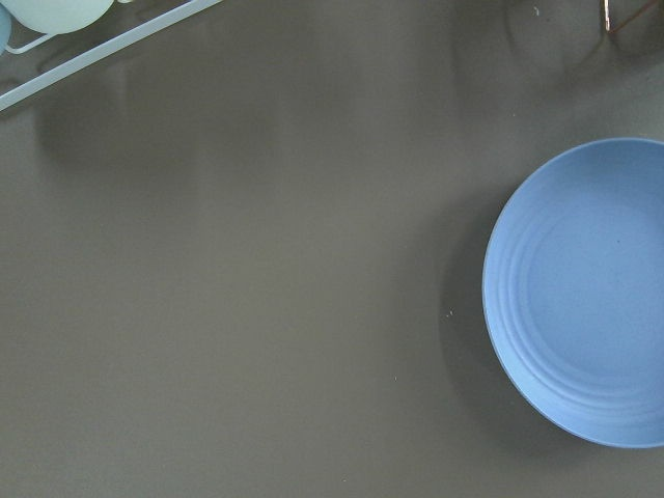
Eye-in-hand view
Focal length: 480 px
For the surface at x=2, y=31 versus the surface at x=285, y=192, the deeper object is the surface at x=285, y=192.
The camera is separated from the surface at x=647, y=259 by 37.7 cm.
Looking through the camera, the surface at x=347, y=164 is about 37.3 cm away.
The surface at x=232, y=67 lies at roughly 37.3 cm from the camera.
